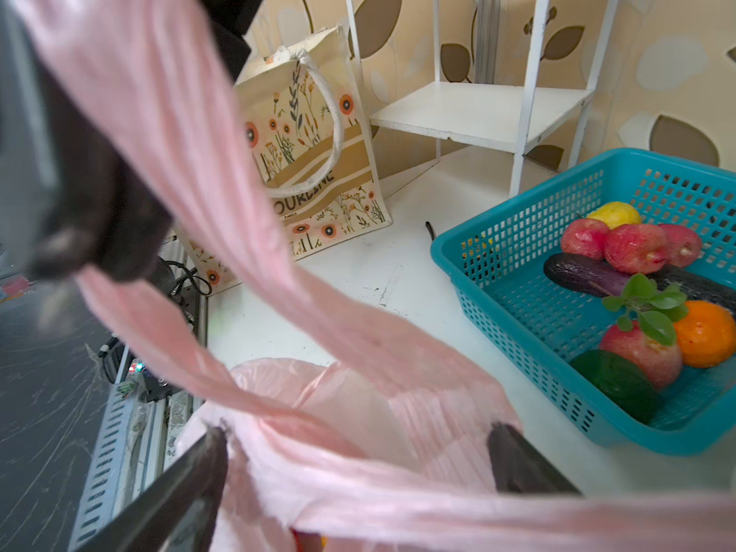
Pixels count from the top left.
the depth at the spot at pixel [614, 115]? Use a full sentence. Measured from the camera, the spot at pixel [614, 115] is 20.6 in away.
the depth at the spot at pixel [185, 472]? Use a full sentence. Measured from the camera, the spot at pixel [185, 472] is 3.1 in away.
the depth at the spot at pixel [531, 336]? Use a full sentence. Measured from the camera, the spot at pixel [531, 336] is 10.5 in away.
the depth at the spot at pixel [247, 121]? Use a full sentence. Measured from the camera, the spot at pixel [247, 121] is 15.1 in away.
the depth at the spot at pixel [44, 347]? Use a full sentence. Measured from the camera, the spot at pixel [44, 347] is 19.9 in away.
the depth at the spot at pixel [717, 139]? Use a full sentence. Measured from the camera, the spot at pixel [717, 139] is 16.6 in away.
